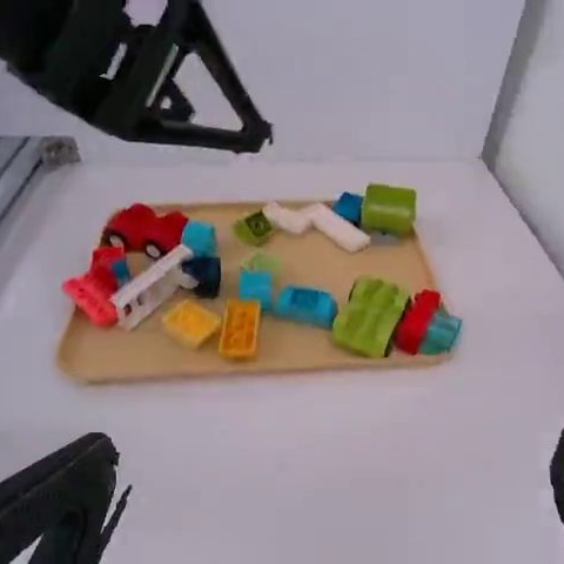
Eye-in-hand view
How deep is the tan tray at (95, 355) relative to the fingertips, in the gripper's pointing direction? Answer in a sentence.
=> Only counting the approach direction, the tan tray at (95, 355) is forward of the fingertip plane by 28.7 cm.
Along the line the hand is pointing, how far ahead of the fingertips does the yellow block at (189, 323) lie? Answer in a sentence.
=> The remaining forward travel before the fingers are even with the yellow block at (189, 323) is 30.8 cm.
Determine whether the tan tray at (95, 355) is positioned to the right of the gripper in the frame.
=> No.
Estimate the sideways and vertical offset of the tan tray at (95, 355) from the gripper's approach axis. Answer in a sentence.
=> To center the tan tray at (95, 355) on the tool axis, the gripper moves 22.5 cm to the left and 17.2 cm down.
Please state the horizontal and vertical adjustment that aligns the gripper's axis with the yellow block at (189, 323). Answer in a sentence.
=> To line the gripper up with the yellow block at (189, 323) in its own frame, it should move 13.9 cm to the left and 14.9 cm down.
